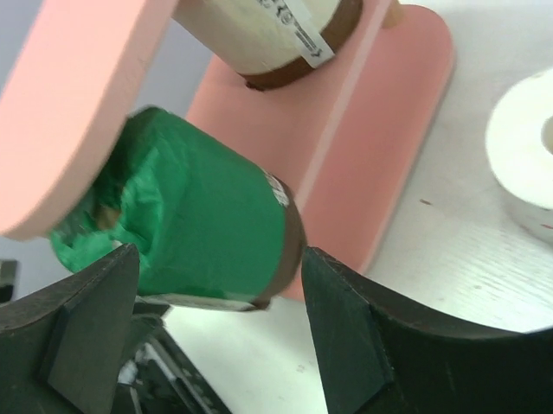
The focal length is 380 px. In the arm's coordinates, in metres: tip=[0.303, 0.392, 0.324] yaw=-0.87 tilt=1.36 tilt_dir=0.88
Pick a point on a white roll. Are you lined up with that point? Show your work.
White roll: pixel (541, 129)
Spot straight below the gripper: (426, 326)
Error right in the picture ≈ 0.127 m
Error up in the picture ≈ 0.114 m
Picture right, in the arm's axes = (cos(yaw), sin(yaw)) = (cos(-0.87), sin(-0.87)) = (0.645, -0.764)
Picture up, in the arm's axes = (-sin(yaw), cos(yaw)) = (0.764, 0.645)
Move = error right * picture right + error up * picture up = 0.127 * (0.645, -0.764) + 0.114 * (0.764, 0.645) = (0.169, -0.023) m
Target = tip + move = (0.303, 0.392) + (0.169, -0.023) = (0.472, 0.369) m
Distance to move = sqrt(0.169^2 + (-0.023)^2) = 0.171 m
Lined up (within 0.02 m)? 0.171 >= 0.02, so no
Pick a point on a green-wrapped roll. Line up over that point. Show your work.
Green-wrapped roll: pixel (182, 199)
Spot straight below the gripper: (426, 326)
Error right in the picture ≈ -0.034 m
Error up in the picture ≈ 0.038 m
Picture right, in the arm's axes = (cos(yaw), sin(yaw)) = (cos(-0.87), sin(-0.87)) = (0.645, -0.764)
Picture up, in the arm's axes = (-sin(yaw), cos(yaw)) = (0.764, 0.645)
Move = error right * picture right + error up * picture up = -0.034 * (0.645, -0.764) + 0.038 * (0.764, 0.645) = (0.007, 0.050) m
Target = tip + move = (0.303, 0.392) + (0.007, 0.050) = (0.310, 0.442) m
Distance to move = sqrt(0.007^2 + 0.050^2) = 0.050 m
Already lined up (within 0.02 m)? 0.050 >= 0.02, so no
